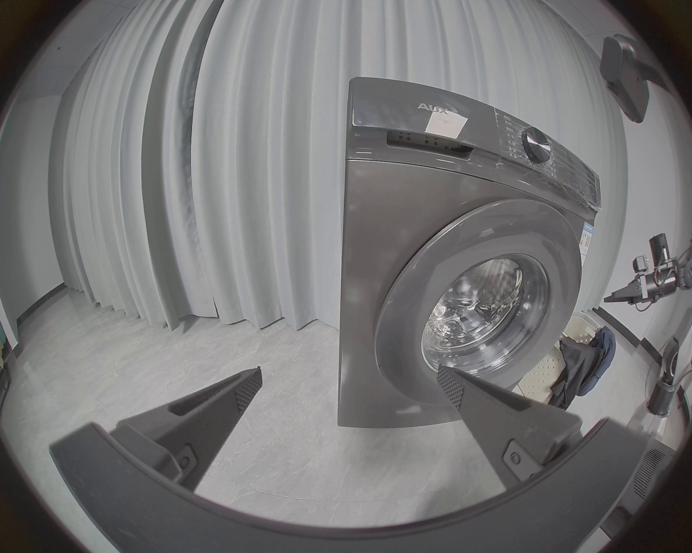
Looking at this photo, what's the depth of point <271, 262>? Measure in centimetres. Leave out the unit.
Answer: 87.1
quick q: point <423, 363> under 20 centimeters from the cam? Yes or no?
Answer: No
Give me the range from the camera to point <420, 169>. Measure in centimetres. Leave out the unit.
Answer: 21.5
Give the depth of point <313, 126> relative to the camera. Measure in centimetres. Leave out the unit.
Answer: 62.4
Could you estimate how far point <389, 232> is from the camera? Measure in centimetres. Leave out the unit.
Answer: 25.5
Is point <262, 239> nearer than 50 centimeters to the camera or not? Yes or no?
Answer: No
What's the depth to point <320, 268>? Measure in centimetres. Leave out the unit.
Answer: 85.9
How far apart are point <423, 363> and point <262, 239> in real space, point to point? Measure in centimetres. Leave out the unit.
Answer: 78.5
